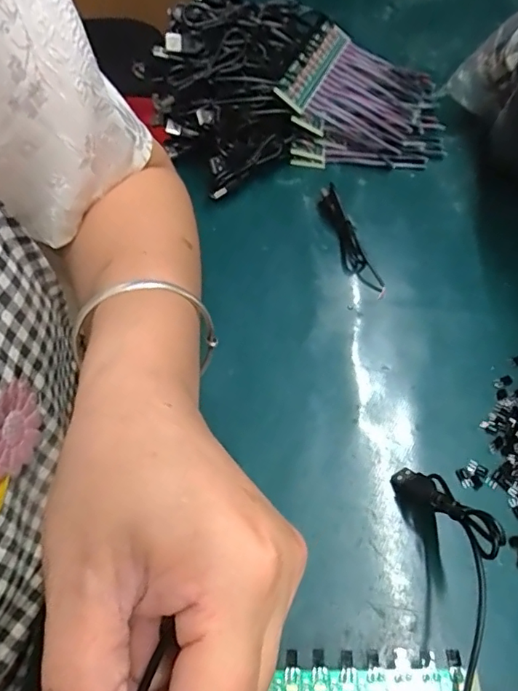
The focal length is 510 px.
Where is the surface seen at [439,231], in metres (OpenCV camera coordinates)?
(0.161, -0.101, 0.447)

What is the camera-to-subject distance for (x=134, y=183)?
1.001ft

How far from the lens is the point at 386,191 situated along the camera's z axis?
0.480m

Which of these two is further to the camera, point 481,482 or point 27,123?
point 481,482

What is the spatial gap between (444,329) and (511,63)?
11.71 inches

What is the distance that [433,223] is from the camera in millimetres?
454

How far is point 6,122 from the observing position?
0.238 meters

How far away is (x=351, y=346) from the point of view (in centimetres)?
36.8

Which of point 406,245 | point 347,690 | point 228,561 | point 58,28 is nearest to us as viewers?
point 228,561

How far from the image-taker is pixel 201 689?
12.5 cm

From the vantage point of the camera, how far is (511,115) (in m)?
0.428

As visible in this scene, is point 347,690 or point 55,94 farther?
point 55,94

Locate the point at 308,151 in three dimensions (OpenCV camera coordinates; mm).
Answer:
(48, -187, 489)

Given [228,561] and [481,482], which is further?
[481,482]

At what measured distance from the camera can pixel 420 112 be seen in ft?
1.784

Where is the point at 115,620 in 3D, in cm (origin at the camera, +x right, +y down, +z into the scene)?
(-3.8, 7.2, 13.7)

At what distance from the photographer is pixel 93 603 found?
135 mm

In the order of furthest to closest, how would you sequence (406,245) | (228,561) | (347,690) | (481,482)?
(406,245)
(481,482)
(347,690)
(228,561)

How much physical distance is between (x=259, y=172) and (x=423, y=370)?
237mm

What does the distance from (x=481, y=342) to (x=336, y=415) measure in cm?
12.8

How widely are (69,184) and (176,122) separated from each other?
0.729 ft

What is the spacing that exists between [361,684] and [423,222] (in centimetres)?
36.4

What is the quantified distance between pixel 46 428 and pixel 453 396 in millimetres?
254
